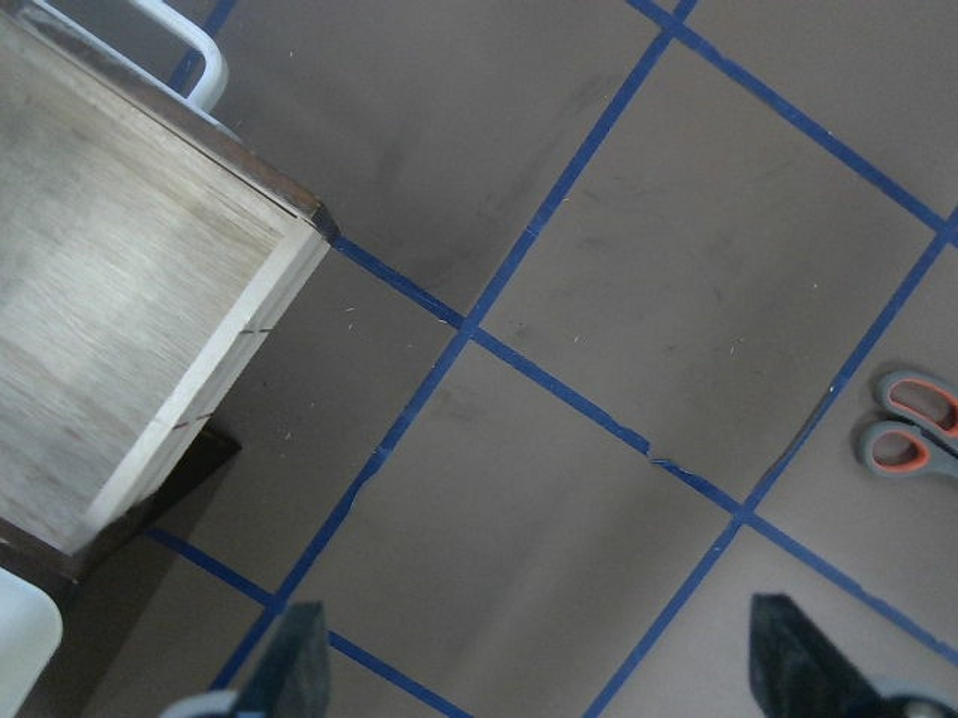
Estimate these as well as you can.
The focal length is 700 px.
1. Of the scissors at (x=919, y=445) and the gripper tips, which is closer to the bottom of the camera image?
the gripper tips
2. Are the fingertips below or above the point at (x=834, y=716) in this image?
above
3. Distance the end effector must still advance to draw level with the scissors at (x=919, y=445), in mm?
327 millimeters
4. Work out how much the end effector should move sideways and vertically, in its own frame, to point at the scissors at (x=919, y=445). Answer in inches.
11.5 inches right; 1.4 inches down
